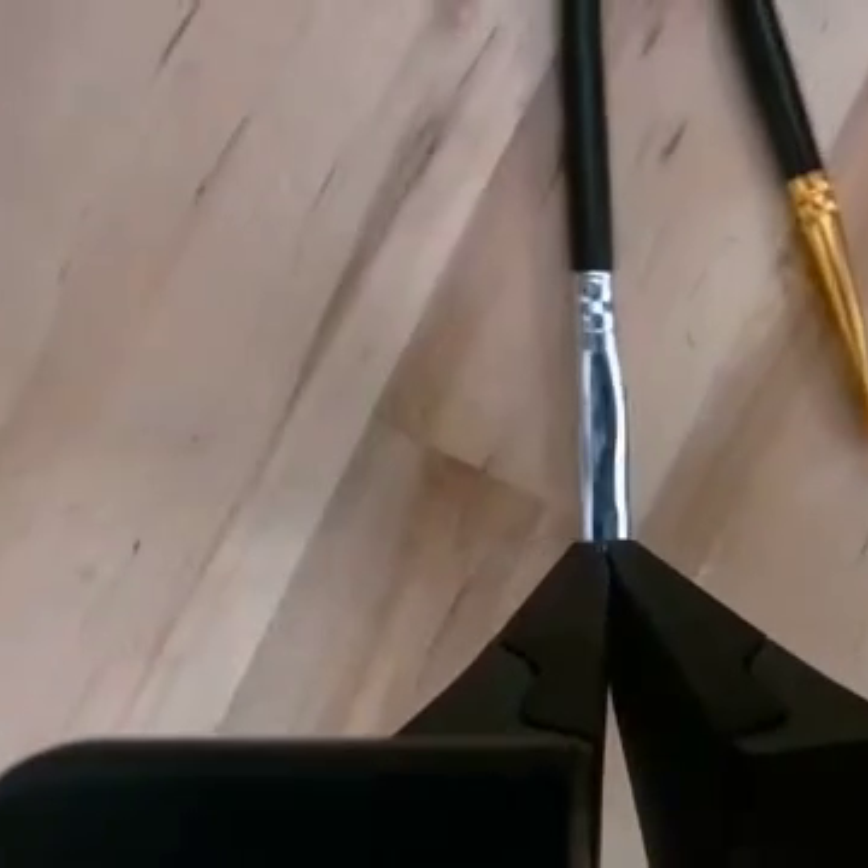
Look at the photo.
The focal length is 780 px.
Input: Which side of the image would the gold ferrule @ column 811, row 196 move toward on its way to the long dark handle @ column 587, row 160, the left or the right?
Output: left
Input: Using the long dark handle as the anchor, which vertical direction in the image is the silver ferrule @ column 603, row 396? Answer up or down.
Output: down
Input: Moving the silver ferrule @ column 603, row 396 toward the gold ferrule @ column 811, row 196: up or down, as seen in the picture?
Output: up
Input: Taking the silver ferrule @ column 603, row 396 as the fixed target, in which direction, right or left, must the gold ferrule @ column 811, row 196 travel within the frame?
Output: left
